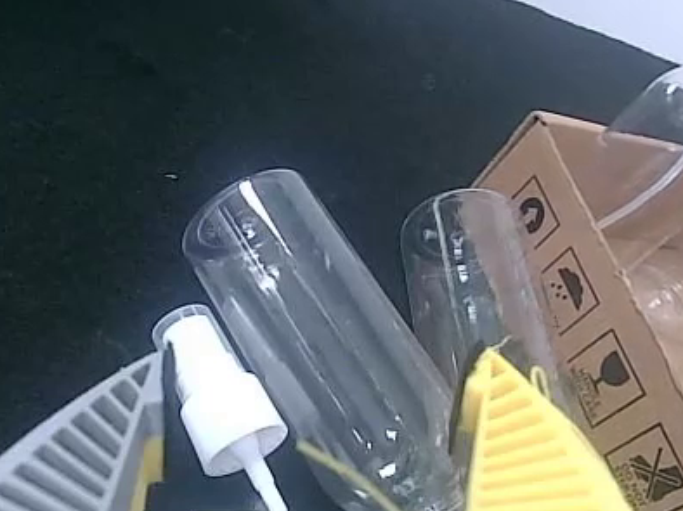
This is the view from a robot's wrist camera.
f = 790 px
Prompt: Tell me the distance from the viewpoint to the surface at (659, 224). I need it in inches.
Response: 12.3 inches

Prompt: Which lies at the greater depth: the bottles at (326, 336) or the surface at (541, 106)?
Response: The surface at (541, 106)

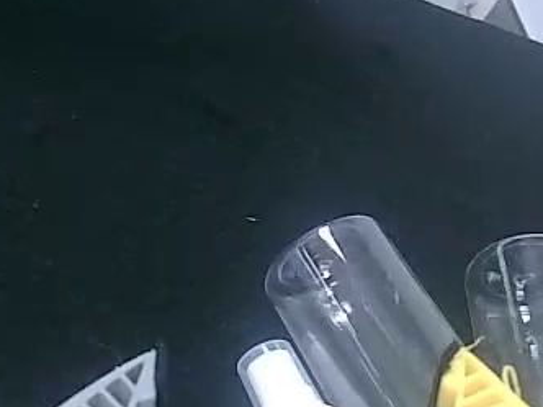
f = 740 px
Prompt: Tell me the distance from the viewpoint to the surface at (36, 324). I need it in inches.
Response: 8.0 inches

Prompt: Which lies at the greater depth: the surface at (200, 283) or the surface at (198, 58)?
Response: The surface at (198, 58)

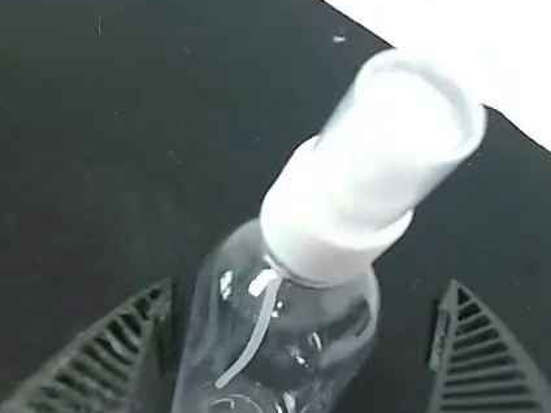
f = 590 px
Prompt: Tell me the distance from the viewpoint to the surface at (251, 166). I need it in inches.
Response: 10.8 inches

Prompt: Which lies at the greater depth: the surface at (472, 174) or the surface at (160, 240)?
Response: The surface at (472, 174)

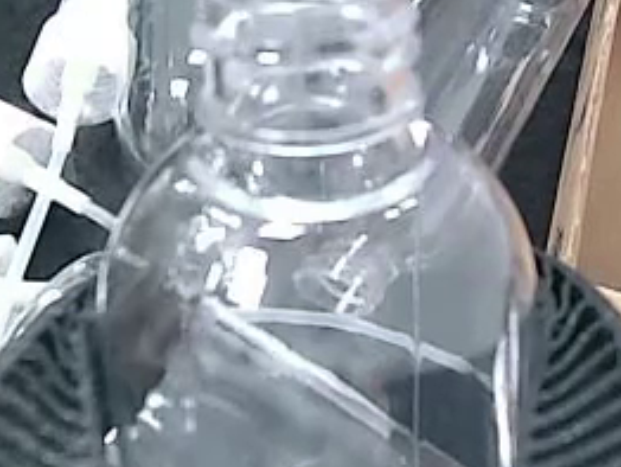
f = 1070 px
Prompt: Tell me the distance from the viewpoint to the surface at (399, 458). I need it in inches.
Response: 5.2 inches

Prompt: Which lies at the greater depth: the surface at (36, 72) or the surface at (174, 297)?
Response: The surface at (36, 72)

